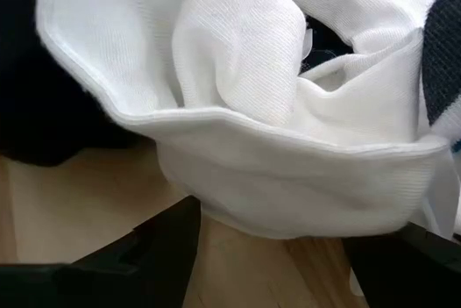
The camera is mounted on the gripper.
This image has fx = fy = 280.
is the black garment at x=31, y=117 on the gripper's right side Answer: No
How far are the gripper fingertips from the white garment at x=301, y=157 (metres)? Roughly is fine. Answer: Distance is 0.05m.
